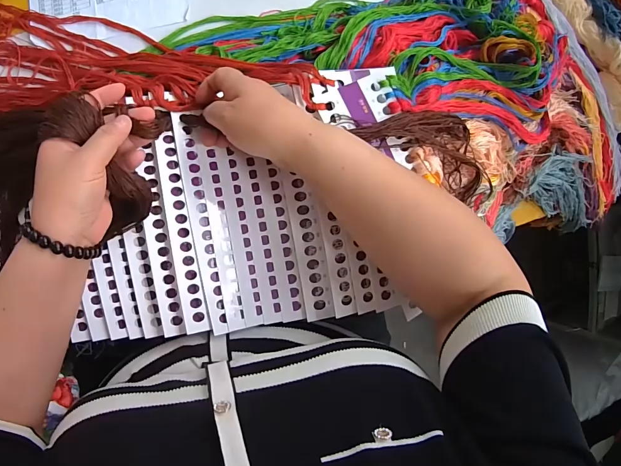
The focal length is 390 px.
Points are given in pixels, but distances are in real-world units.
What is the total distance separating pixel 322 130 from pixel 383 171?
0.057 m

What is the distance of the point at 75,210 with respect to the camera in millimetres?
248

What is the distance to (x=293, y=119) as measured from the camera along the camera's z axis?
0.303 metres

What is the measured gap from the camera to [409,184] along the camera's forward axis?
30.2 centimetres

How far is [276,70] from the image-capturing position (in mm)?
385

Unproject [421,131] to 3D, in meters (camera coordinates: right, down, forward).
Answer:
(0.123, -0.104, 0.398)

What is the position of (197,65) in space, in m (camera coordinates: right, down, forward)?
(-0.118, -0.183, 0.385)

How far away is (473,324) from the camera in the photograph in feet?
0.957

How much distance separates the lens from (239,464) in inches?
8.50

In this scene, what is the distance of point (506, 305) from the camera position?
0.936 ft

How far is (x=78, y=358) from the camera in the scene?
0.450 metres

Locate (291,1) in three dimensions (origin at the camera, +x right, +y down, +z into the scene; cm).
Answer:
(-1.1, -29.4, 43.9)

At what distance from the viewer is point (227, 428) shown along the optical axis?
0.238m

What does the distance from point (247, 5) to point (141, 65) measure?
0.510 ft

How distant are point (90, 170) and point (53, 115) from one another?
2.52 inches
